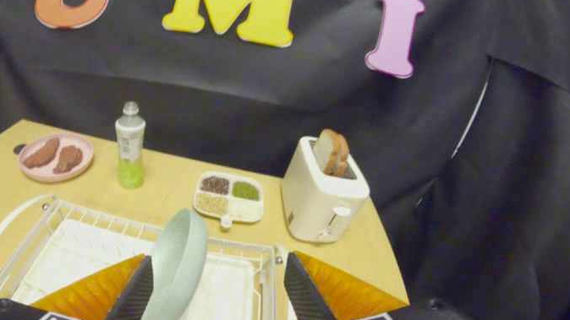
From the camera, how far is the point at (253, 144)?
79.8 centimetres
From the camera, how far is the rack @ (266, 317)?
32.3 centimetres
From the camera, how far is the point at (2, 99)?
52.6 centimetres
